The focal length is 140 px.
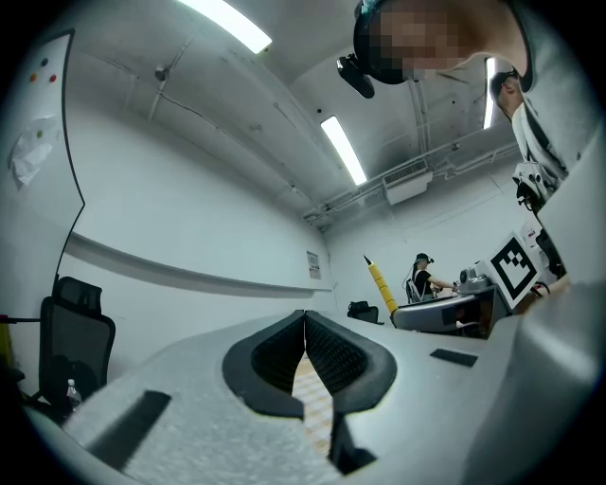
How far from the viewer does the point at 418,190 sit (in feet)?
7.62

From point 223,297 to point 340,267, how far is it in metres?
2.46

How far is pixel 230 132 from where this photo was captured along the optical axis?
1452 mm

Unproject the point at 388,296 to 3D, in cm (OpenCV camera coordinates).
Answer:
(12.2, 7.9, 17.6)

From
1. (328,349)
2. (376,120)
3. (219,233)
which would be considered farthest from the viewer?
(376,120)

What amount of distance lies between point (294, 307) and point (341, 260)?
157.3 cm

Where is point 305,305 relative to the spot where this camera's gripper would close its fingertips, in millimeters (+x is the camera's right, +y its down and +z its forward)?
(45, 1083, 2230)

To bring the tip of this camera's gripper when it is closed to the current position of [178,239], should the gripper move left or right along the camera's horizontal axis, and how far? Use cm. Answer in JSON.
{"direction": "left", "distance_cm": 113.8}

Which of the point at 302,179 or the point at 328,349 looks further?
the point at 302,179

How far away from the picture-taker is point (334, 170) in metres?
2.43

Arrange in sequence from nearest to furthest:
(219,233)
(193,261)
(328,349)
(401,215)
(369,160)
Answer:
(328,349) < (193,261) < (219,233) < (369,160) < (401,215)

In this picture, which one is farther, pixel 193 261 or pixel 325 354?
pixel 193 261

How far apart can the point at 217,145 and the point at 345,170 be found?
2.00 metres

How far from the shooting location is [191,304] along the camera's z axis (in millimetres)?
1076

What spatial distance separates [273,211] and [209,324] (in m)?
1.85

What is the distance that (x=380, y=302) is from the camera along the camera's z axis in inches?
95.39

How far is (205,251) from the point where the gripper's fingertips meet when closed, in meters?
1.49

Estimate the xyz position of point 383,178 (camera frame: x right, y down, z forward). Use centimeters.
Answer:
(150.5, -113.5, 230.6)

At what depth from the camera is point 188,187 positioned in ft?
4.21

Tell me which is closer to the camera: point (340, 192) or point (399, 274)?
point (399, 274)

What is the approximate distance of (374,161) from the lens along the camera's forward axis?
233.7 cm

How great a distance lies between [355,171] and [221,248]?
2.03 metres

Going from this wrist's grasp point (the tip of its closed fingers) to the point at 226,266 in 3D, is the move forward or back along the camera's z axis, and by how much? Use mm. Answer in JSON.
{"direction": "forward", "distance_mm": 1274}

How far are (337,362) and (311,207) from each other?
9.997 feet

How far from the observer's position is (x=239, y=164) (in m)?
1.91

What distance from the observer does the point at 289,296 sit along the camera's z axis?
2128 mm

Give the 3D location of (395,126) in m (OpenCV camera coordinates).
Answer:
(1.522, -1.862, 1.719)
